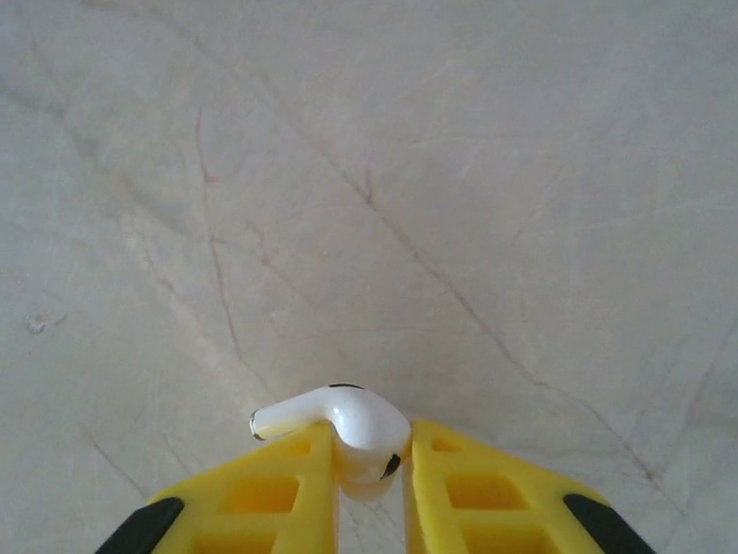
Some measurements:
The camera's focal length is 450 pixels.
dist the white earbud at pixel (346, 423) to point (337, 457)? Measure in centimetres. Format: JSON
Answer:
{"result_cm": 0.7}
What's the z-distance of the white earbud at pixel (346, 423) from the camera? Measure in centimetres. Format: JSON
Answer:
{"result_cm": 8.6}
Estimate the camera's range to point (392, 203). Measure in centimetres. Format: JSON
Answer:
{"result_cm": 10.6}
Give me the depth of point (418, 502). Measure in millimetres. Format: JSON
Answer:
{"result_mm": 64}
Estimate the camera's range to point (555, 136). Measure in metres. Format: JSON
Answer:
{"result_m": 0.101}
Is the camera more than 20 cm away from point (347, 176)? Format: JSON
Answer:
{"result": false}
